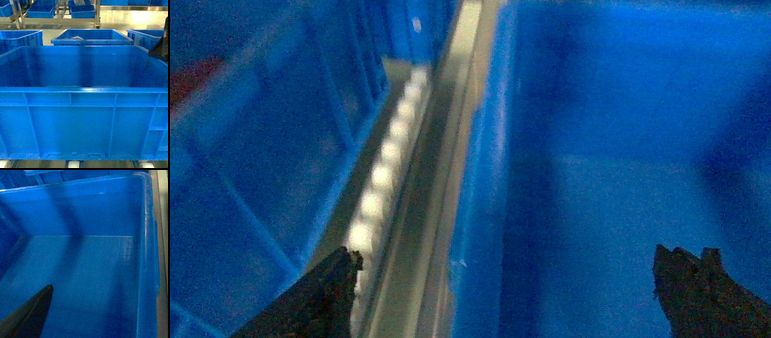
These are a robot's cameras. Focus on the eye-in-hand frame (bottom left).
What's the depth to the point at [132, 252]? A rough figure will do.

The camera is 0.34m from the point at [132, 252].

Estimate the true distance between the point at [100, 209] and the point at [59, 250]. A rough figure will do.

It's about 0.17m.

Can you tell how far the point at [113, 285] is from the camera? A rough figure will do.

0.31m.

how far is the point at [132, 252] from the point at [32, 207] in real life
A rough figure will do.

It comes to 0.28m.

